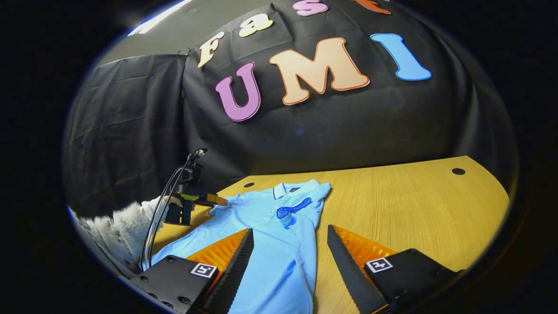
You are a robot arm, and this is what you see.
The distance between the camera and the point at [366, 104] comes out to 456 mm.
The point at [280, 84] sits 585 mm from the camera.
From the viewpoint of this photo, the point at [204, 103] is 794 mm away.
